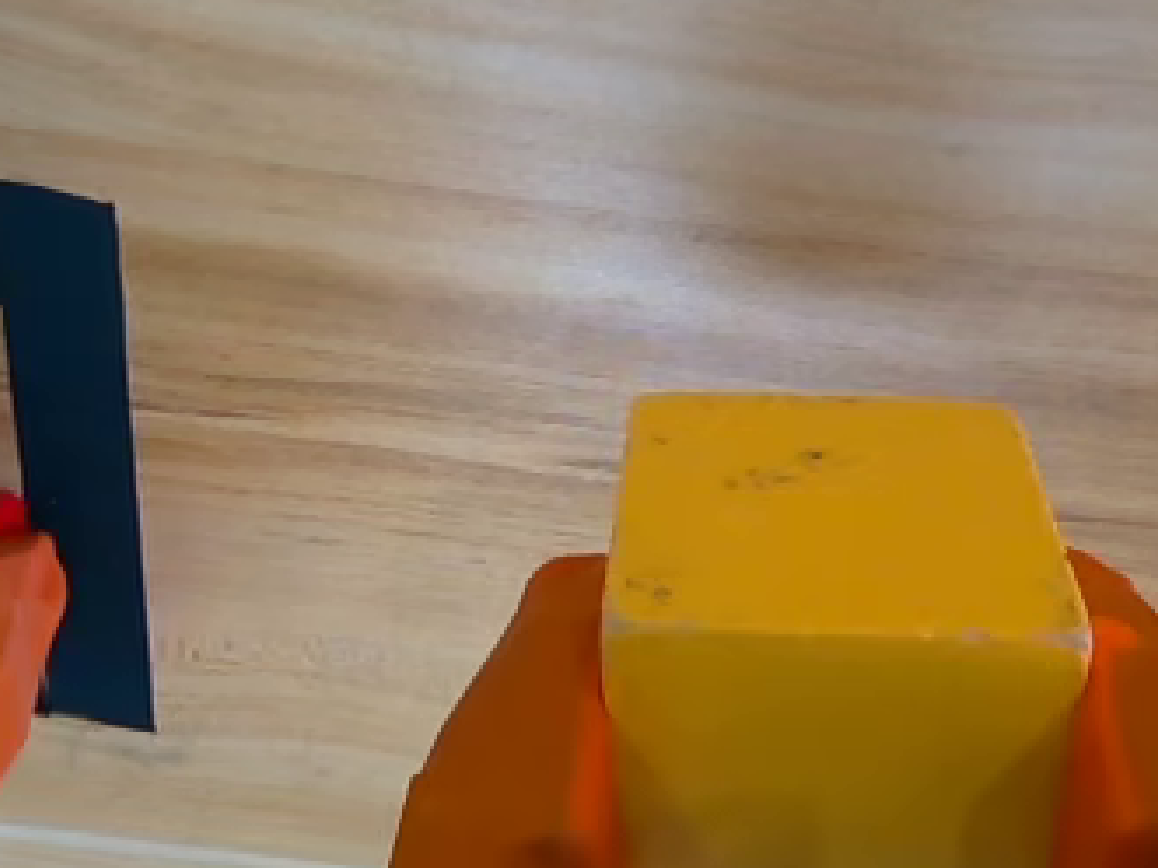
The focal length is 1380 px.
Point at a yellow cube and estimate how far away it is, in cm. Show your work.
Position in the image: (848, 642)
Edges: (606, 666), (1086, 666)
Apparent size = 1086 - 606 = 480 px
Physical size ~ 3.9 cm
Distance from the camera = focal length * physical size / apparent size = 1380 * 3.9 / 480 = 11.2 cm
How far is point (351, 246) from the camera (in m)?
0.215
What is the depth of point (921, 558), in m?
0.120
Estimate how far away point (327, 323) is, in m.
0.221
